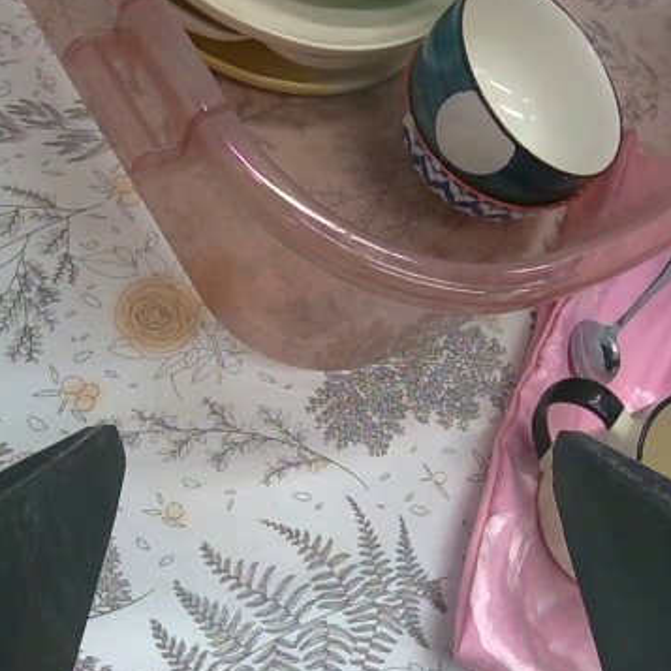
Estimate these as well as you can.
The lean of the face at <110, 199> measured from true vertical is 90°.
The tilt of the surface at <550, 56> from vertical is 43°.
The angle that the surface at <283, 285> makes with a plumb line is 6°.
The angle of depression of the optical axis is 62°.
